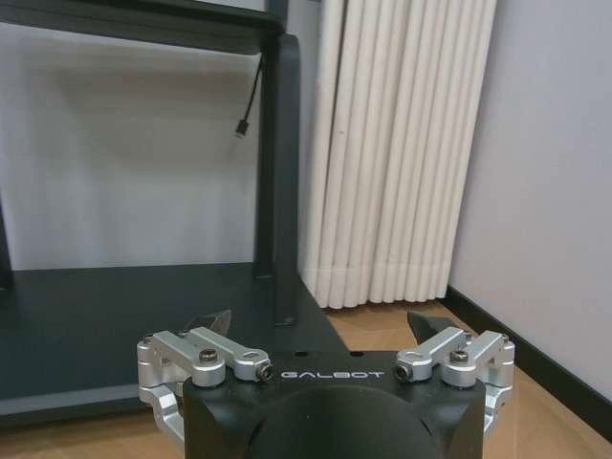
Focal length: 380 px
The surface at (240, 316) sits 69.9 centimeters from the camera.
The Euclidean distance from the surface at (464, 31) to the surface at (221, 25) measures 51.1 centimeters.
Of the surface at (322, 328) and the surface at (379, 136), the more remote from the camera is the surface at (379, 136).
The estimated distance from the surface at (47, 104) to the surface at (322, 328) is 70.5 centimeters.
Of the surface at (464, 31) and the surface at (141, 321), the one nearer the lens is the surface at (141, 321).
